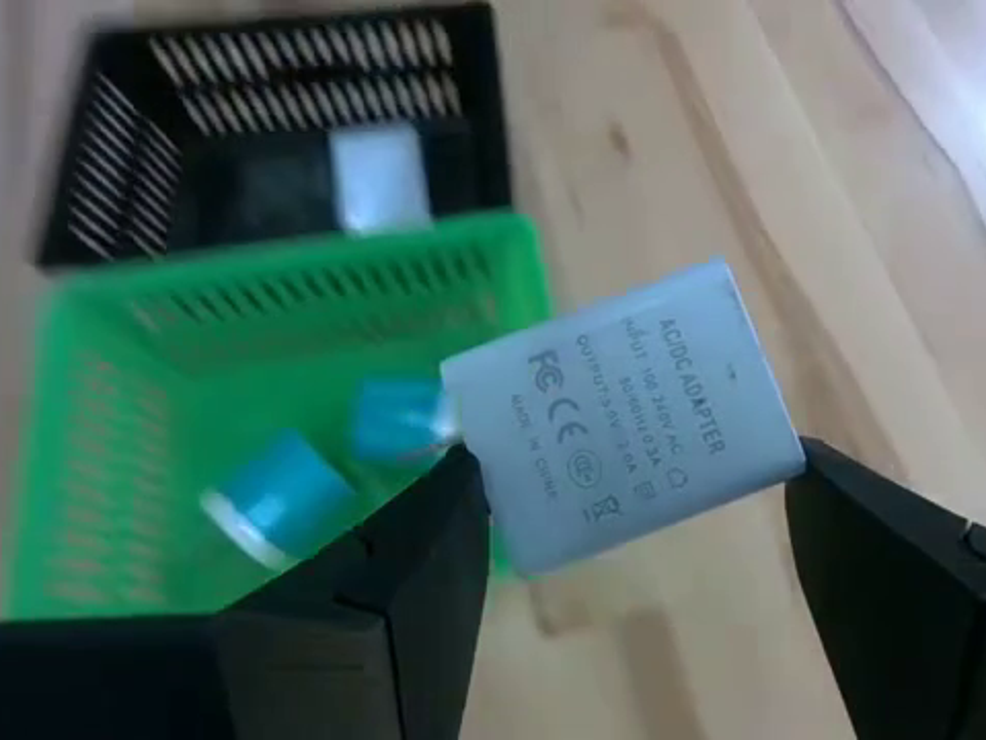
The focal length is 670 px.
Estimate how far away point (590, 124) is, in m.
0.312
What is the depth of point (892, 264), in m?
0.286
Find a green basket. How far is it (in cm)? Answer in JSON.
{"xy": [208, 352], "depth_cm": 24.2}
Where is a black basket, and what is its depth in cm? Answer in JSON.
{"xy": [212, 105], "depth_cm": 28.4}
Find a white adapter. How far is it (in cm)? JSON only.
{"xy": [623, 418], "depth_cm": 9.6}
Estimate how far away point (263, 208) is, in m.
0.284
